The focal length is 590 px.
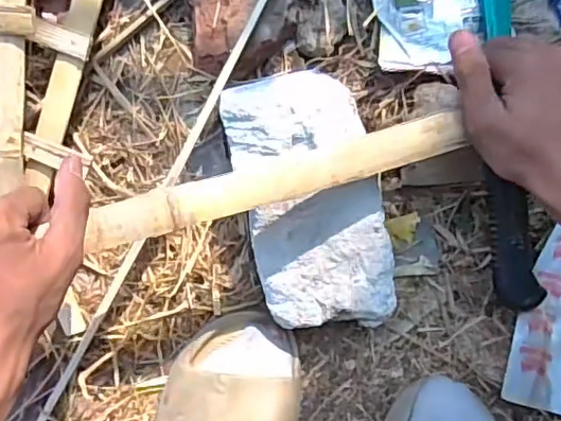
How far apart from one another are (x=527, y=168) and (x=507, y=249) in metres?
0.103

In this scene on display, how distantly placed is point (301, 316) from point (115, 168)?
201 mm

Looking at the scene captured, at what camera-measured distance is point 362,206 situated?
44.9cm

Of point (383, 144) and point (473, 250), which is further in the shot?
point (473, 250)

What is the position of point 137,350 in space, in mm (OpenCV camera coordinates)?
(-123, 120, 508)

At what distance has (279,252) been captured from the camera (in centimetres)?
46.2

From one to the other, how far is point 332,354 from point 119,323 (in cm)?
18.7

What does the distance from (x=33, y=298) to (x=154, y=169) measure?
0.650 ft

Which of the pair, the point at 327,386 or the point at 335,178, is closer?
the point at 335,178

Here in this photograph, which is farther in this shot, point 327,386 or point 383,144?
point 327,386

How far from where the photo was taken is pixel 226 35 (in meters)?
0.470

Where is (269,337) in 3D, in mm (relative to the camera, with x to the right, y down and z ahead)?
(-9, 107, 503)

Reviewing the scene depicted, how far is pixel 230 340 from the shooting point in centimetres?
49.6

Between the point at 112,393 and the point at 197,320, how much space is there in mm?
93

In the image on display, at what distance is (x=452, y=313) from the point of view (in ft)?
1.694

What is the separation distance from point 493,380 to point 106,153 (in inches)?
15.11

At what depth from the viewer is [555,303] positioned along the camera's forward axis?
0.517m

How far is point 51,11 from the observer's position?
490 millimetres

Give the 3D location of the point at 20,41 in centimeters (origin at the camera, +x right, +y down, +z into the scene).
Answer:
(-19.6, -12.7, 43.6)

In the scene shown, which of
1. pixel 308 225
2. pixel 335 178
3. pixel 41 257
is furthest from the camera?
pixel 308 225

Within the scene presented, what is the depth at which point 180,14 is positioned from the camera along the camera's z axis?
1.639 ft

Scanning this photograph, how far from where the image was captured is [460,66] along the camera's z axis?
414 millimetres

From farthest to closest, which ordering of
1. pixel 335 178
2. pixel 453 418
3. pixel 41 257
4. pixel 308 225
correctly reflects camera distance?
pixel 453 418 > pixel 308 225 > pixel 335 178 > pixel 41 257
